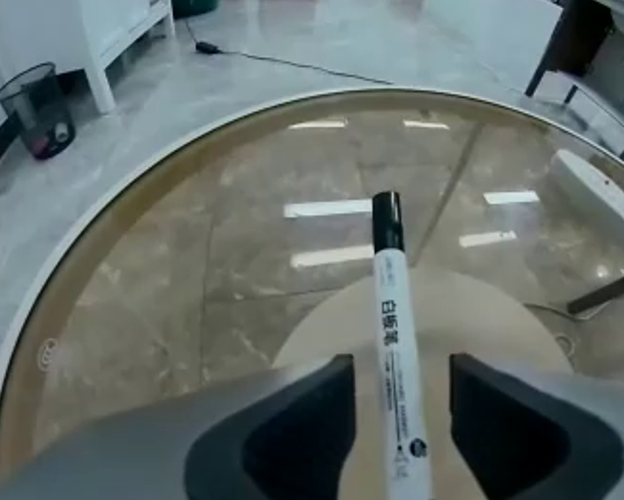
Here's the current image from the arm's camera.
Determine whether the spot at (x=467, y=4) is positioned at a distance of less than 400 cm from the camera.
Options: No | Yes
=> Yes
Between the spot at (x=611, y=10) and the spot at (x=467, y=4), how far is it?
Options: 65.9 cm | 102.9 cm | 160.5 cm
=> 160.5 cm
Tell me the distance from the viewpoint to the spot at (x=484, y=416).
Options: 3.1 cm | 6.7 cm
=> 6.7 cm
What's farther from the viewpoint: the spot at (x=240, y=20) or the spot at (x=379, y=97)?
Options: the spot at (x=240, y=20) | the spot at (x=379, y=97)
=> the spot at (x=240, y=20)
